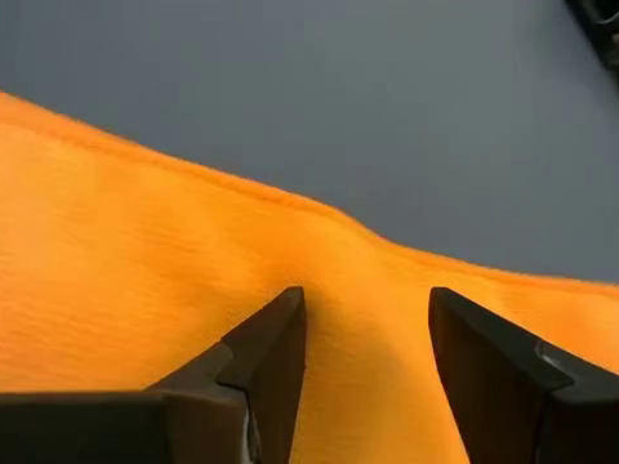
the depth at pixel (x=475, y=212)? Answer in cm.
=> 17.6
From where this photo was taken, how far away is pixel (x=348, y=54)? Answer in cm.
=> 19.0
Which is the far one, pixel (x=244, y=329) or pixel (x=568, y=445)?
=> pixel (x=244, y=329)
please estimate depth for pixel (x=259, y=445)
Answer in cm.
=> 6.4
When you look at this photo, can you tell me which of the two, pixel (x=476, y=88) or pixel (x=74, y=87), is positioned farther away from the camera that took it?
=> pixel (x=476, y=88)
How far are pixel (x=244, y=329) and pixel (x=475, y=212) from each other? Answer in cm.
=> 12.9
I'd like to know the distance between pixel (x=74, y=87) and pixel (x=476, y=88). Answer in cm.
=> 18.1
